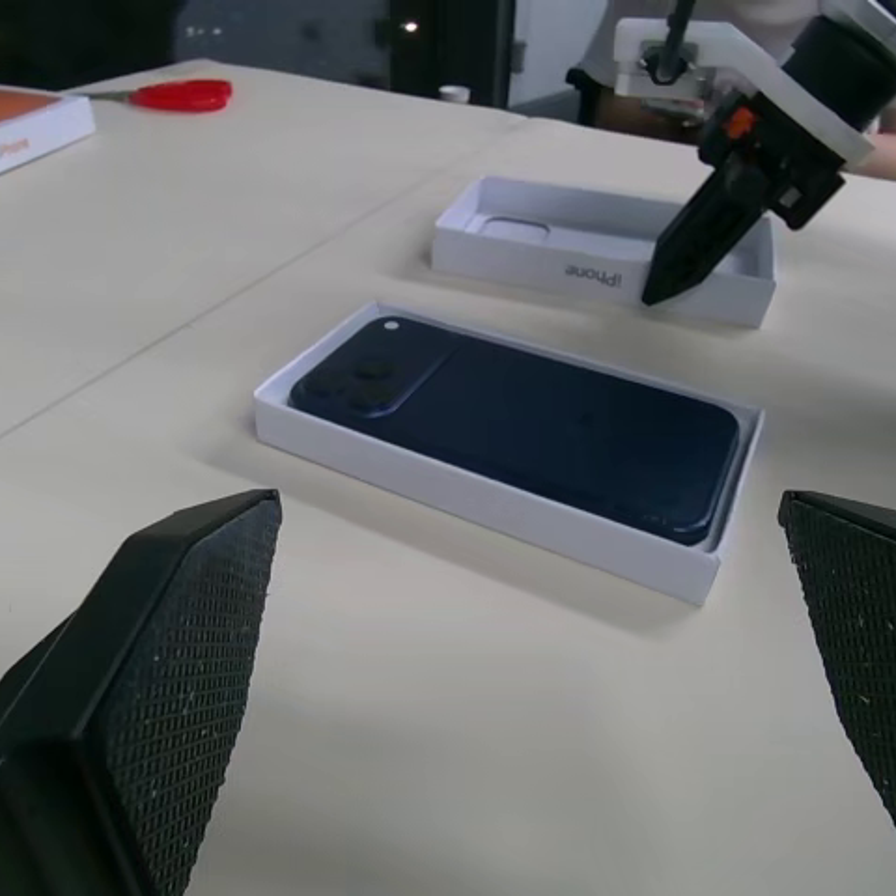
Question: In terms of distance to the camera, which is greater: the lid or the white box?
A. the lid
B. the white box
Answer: A

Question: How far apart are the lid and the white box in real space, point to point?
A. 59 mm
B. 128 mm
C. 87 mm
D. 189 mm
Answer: D

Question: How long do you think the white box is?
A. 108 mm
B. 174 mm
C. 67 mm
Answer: B

